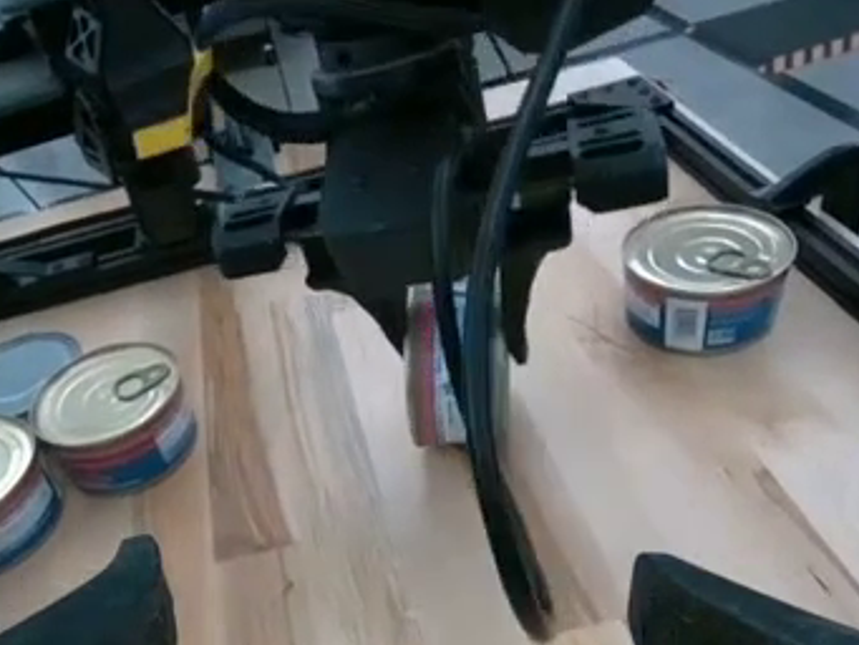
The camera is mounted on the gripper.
Query: Set the gripper width for the blue-and-red-labelled tin @ column 114, row 422: how wide is it (cm)? Number only.
Result: 7.6
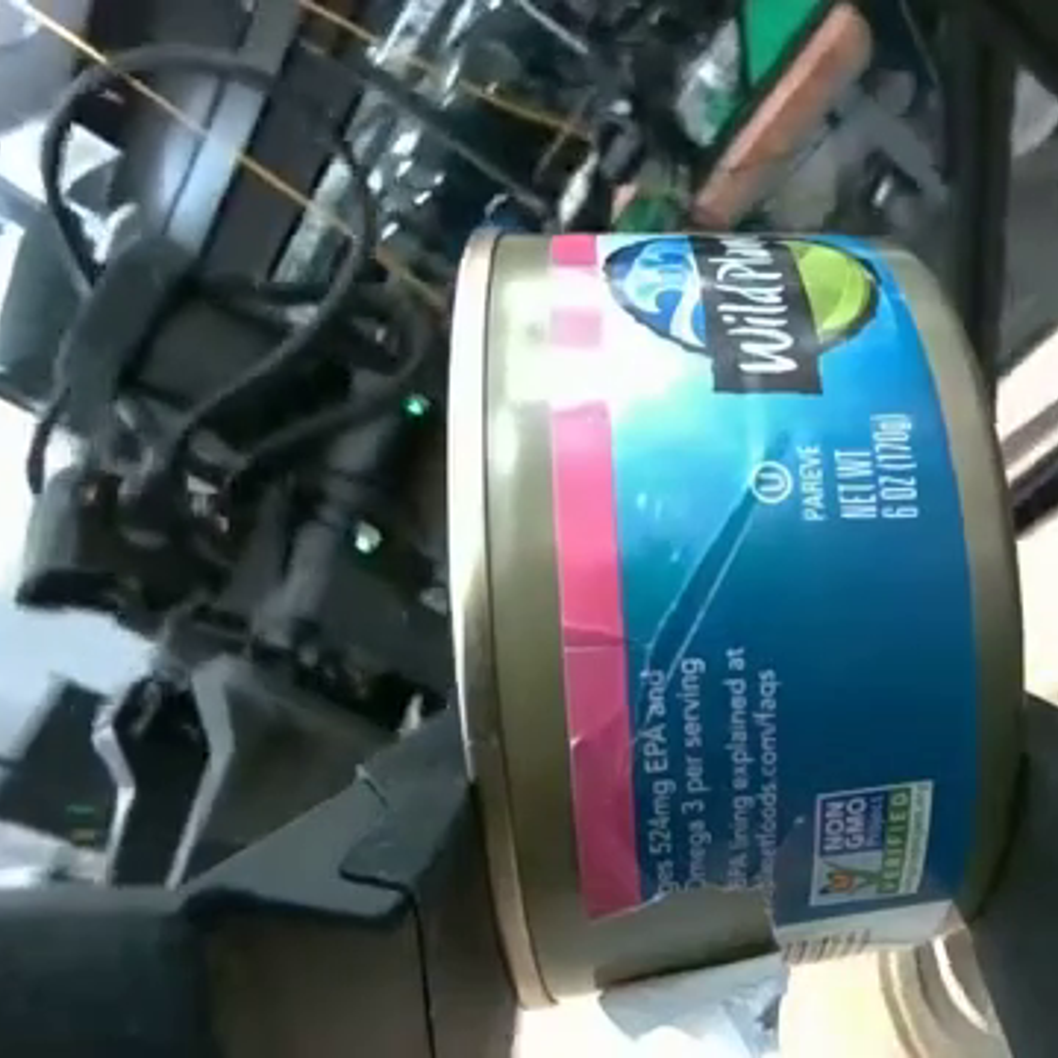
Query: Set the gripper width for the round can @ column 730, row 527: how wide is it (cm)? Number only.
Result: 4.7
